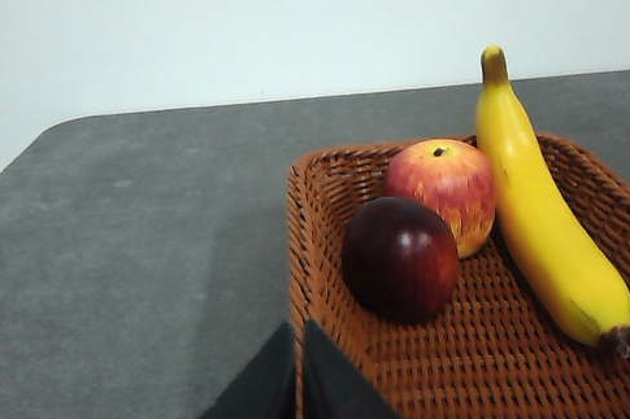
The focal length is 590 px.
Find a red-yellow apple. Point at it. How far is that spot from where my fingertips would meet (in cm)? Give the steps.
Where the fingertips would meet: at (304, 339), depth ≈ 12.3 cm
Red-yellow apple: at (443, 174), depth ≈ 35.2 cm
Forward = object depth − fingertip depth = 35.2 − 12.3 = 22.9 cm
Right of the fingertips ≈ 8.5 cm
Down from the fingertips ≈ -4.4 cm
Distance = √(forward² + right² + down²) = √(22.9² + 8.5² + (-4.4)²) = 24.8 cm
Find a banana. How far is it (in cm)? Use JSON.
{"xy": [582, 291], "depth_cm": 29.1}
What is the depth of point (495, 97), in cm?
38.6
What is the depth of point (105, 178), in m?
0.565
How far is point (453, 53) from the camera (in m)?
0.717
